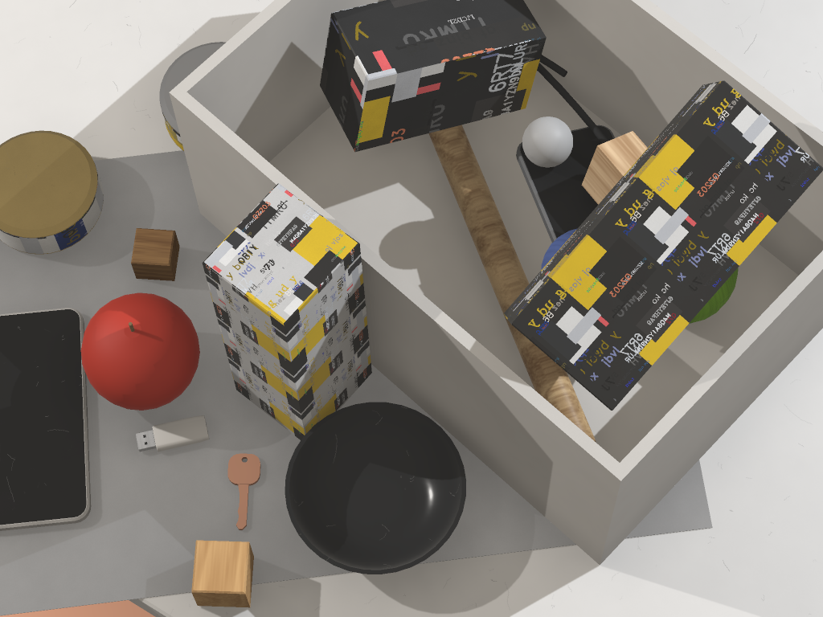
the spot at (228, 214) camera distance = 1.33 meters
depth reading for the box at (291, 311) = 1.13 meters
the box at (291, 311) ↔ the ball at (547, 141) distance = 0.24 meters
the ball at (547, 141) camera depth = 1.27 meters
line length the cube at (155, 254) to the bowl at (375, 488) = 0.23 meters
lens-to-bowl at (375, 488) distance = 1.30 meters
